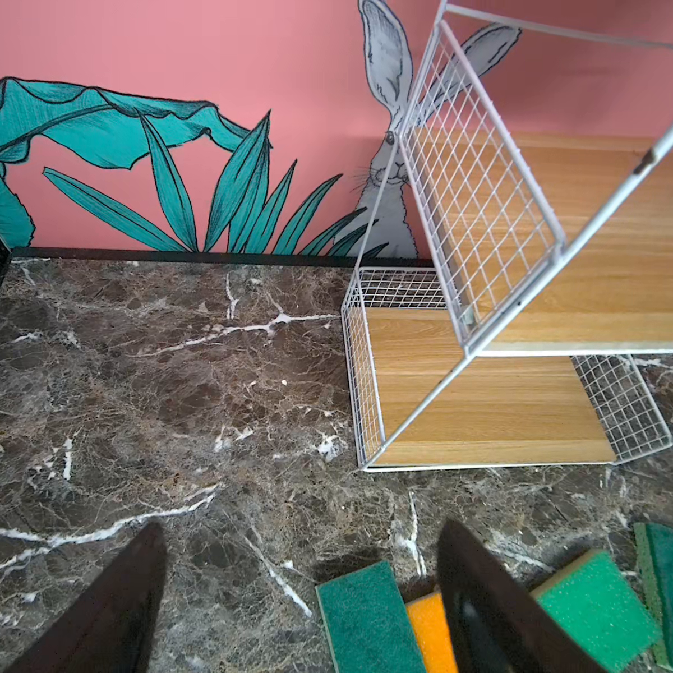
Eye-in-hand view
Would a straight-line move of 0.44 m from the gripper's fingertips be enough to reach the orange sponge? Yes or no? yes
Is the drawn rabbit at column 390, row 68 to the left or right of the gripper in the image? right
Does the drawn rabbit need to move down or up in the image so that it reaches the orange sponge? down
